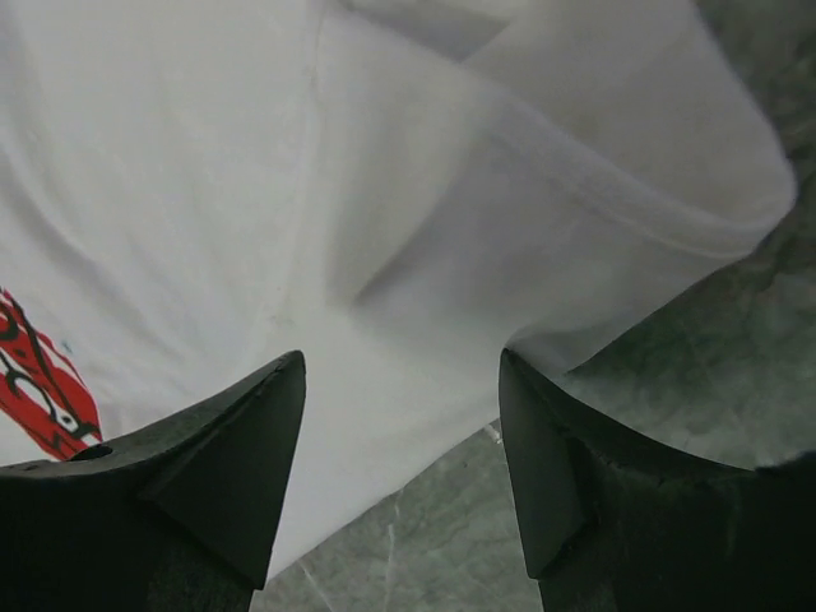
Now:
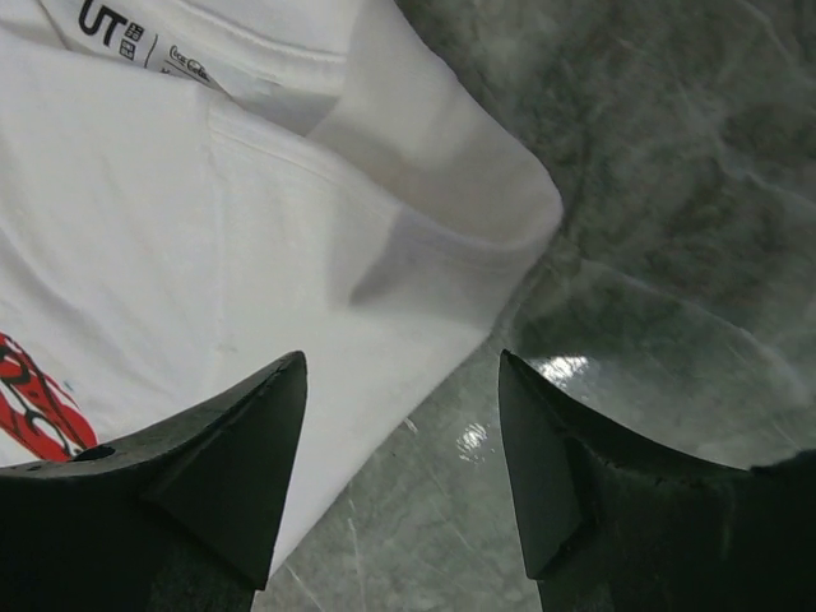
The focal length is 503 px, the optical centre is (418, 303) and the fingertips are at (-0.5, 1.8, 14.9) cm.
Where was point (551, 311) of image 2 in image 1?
[717, 327]
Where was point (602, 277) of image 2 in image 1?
[797, 296]
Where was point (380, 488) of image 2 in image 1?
[437, 498]
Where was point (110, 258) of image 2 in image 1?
[145, 201]
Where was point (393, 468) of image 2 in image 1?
[460, 479]
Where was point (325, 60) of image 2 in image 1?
out of view
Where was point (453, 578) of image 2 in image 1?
[502, 596]
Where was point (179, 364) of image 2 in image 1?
[213, 333]
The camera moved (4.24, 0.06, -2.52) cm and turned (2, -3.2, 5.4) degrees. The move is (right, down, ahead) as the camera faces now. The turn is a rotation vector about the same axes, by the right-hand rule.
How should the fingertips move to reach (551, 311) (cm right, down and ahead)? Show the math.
In image 1: (717, 327)
Lens distortion: small
Without the rotation = (717, 327) rotated by (-2, 3.2, -5.4) degrees = (759, 315)
Disparity in x = 759 − 551 = 208 px
Pixels from centre = 759 − 418 = 341 px
Depth = (focal length × move right − pixels from centre × move ahead) / disparity = (503 × 4.24 − 341 × (-2.52)) / 208 = (2132.72 − (-859.32)) / 208 = 2992.04 / 208 = 14.4 cm
Right of the camera = (x − centre x) × depth / focal length = (551 − 418) × 14.4 / 503 = 3.8 cm
Down from the camera = (y − centre y) × depth / focal length = (311 − 303) × 14.4 / 503 = 0.2 cm
From the fingertips = (right, down, depth) − fingertips = (3.8, 0.2, 14.4) − (-0.5, 1.8, 14.9) = (4.3, -1.6, -0.5) cm
Between the fingers? maybe
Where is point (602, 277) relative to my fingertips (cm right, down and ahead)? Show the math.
In image 1: (797, 296)
Lens distortion: small
Without the rotation = (797, 296) rotated by (-2, 3.2, -5.4) degrees = (841, 275)
Disparity in x = 841 − 602 = 239 px
Pixels from centre = 841 − 418 = 423 px
Depth = (focal length × move right − pixels from centre × move ahead) / disparity = (503 × 4.24 − 423 × (-2.52)) / 239 = (2132.72 − (-1065.96)) / 239 = 3198.68 / 239 = 13.4 cm
Right of the camera = (x − centre x) × depth / focal length = (602 − 418) × 13.4 / 503 = 4.9 cm
Down from the camera = (y − centre y) × depth / focal length = (277 − 303) × 13.4 / 503 = -0.7 cm
From the fingertips = (right, down, depth) − fingertips = (4.9, -0.7, 13.4) − (-0.5, 1.8, 14.9) = (5.4, -2.5, -1.5) cm
Between the fingers? no
